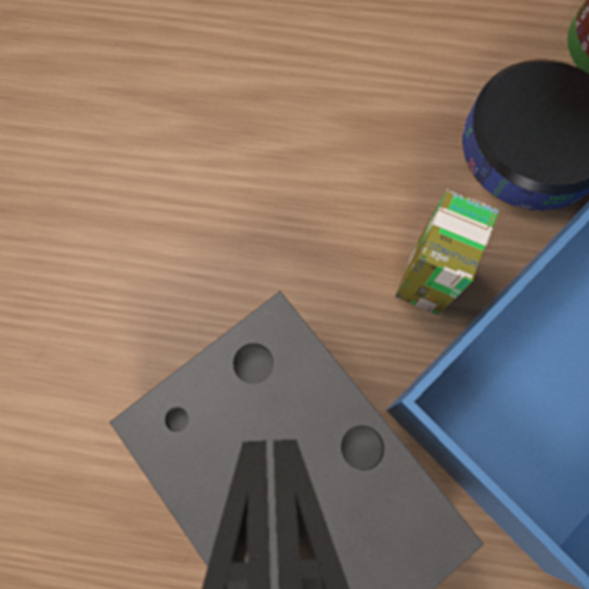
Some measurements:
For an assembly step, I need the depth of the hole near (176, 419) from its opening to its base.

Approximately 1.0 centimetres

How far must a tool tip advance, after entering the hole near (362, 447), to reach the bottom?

Approximately 1.1 centimetres

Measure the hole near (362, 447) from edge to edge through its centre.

Approximately 2.0 centimetres

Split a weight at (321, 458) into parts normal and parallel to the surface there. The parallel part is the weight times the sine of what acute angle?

Approximately 0 deg

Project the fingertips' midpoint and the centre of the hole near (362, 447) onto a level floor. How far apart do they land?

Approximately 3.5 centimetres

